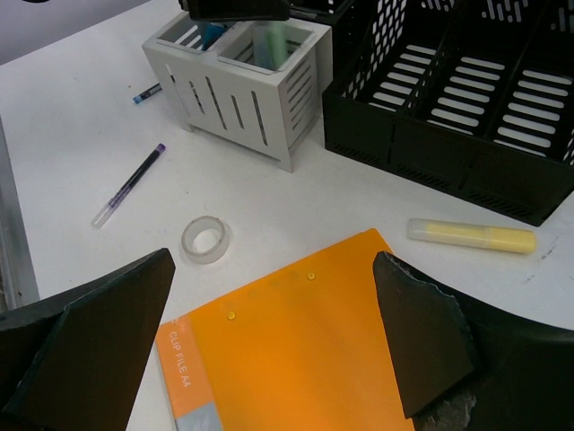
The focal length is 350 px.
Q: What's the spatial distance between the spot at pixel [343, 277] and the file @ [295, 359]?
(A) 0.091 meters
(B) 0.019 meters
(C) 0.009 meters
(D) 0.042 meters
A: (A) 0.091 meters
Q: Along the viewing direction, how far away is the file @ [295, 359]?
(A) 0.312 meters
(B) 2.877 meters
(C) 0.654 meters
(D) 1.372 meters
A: (A) 0.312 meters
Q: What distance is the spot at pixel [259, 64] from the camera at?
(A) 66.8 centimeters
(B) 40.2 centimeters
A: (B) 40.2 centimeters
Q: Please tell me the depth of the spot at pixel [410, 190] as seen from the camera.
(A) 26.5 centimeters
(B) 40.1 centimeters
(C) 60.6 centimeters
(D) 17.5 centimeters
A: (B) 40.1 centimeters
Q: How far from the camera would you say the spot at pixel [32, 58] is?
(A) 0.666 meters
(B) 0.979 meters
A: (A) 0.666 meters
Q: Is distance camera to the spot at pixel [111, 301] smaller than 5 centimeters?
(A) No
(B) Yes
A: (A) No
